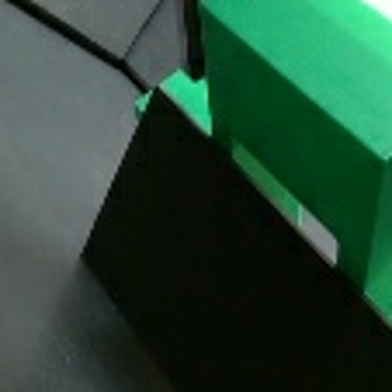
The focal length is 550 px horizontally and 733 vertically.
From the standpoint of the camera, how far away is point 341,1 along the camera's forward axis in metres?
0.136

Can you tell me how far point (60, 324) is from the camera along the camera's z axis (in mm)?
148

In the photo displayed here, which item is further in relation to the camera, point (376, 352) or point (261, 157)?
point (261, 157)

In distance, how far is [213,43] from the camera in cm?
18.5

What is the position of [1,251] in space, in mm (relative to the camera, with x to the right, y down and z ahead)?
(-53, 12, 158)

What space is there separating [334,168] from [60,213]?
4.49 inches

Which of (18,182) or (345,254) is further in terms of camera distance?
(18,182)

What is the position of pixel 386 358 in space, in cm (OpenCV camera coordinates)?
(4.4, 2.8, 12.0)

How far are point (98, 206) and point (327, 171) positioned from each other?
0.127m

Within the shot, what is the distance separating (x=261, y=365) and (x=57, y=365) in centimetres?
5.0

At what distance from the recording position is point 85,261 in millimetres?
184

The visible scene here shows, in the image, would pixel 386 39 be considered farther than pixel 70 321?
No

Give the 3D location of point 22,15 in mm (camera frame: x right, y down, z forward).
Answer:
(-125, -98, 430)

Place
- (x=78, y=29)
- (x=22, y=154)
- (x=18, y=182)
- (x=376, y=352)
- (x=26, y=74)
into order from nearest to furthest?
(x=376, y=352) < (x=18, y=182) < (x=22, y=154) < (x=26, y=74) < (x=78, y=29)

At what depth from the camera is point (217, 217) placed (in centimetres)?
15.4

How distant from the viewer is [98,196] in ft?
0.789

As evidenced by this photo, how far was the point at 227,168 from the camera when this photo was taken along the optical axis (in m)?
0.154

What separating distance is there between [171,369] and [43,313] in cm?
3.7

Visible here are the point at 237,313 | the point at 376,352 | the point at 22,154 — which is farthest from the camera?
the point at 22,154

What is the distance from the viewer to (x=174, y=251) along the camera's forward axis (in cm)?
16.2

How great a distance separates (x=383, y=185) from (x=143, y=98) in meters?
0.121

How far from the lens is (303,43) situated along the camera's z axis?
0.130 m
